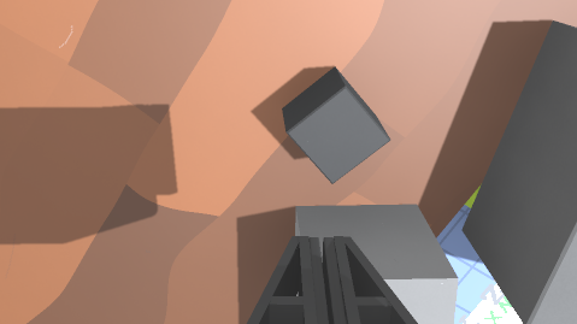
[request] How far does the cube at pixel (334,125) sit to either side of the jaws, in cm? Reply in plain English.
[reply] Laterally, the cube at pixel (334,125) lies away from the gripper tips by 1.0cm right.
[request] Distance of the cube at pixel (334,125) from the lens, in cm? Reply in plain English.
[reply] From the lens, the cube at pixel (334,125) is about 19.6cm away.
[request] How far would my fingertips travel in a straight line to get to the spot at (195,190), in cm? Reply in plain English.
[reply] The separation between the fingertips and the spot at (195,190) measures 11.1cm.
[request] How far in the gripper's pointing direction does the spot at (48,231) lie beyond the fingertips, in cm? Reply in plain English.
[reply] To be level with the spot at (48,231), the gripper must still advance 9.0cm.
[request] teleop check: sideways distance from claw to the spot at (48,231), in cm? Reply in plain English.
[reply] Measured sideways from the fingers, the position of the spot at (48,231) is 9.9cm left.
